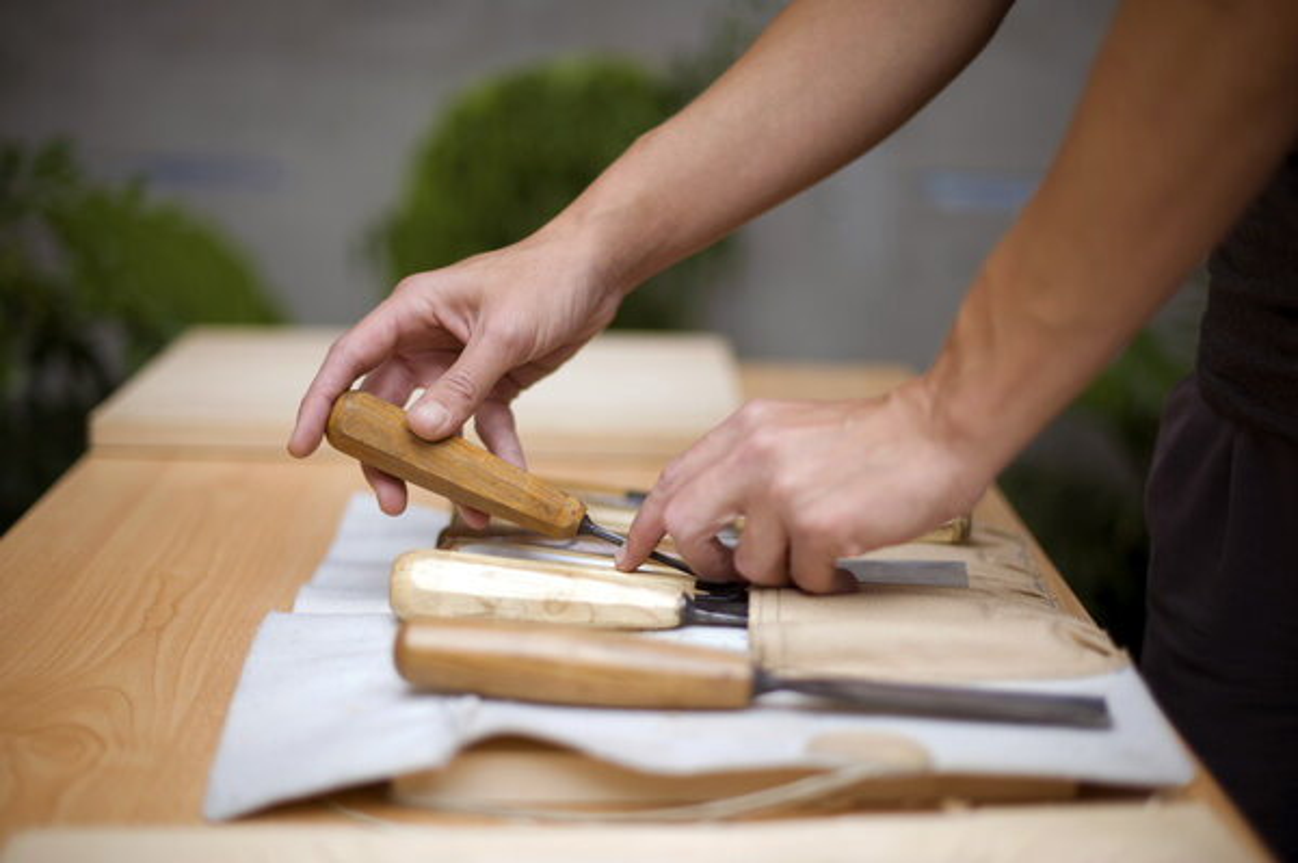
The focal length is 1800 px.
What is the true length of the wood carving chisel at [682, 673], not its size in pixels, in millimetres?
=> In real life, the wood carving chisel at [682, 673] is about 249 millimetres long.
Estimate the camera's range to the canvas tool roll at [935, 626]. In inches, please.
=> The canvas tool roll at [935, 626] appears at a camera distance of 26.5 inches.
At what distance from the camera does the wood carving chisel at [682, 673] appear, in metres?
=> In this image, the depth of the wood carving chisel at [682, 673] is roughly 0.629 metres.
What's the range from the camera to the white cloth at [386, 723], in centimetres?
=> Measured from the camera, the white cloth at [386, 723] is 62.7 centimetres away.
